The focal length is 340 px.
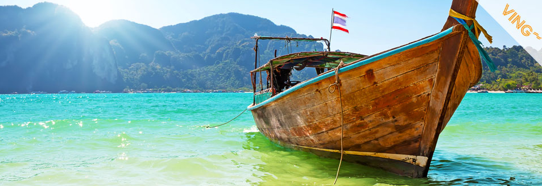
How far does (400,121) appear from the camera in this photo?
4.50m

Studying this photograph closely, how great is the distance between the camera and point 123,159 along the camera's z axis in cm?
680

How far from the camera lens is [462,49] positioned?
3.89 meters

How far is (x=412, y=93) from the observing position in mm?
4300

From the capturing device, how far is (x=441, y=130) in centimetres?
455

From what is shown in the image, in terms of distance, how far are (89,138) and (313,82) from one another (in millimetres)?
8194

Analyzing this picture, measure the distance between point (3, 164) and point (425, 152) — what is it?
7346 mm

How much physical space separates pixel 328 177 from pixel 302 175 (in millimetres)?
422

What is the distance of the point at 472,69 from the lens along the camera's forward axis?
4.68 meters

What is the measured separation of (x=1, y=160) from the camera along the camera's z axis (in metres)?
6.80

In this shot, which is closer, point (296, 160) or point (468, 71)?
point (468, 71)

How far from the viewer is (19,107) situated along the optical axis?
2888 centimetres

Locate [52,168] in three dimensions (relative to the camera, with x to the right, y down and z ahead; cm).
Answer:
(-379, 131, 593)

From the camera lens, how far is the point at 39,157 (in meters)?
7.04

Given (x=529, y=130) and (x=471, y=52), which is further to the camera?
(x=529, y=130)

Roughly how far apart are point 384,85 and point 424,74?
0.48m

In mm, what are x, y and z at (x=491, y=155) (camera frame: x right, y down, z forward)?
(4502, 1269, 6965)

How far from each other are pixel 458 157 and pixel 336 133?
3281 millimetres

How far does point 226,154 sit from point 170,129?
6.07m

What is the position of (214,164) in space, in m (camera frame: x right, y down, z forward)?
(-1.04, 1.32, 6.29)

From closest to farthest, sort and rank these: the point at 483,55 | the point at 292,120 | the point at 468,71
the point at 483,55 < the point at 468,71 < the point at 292,120

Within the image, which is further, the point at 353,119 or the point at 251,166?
the point at 251,166

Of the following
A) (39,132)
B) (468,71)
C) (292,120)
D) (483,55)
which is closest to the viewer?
(483,55)
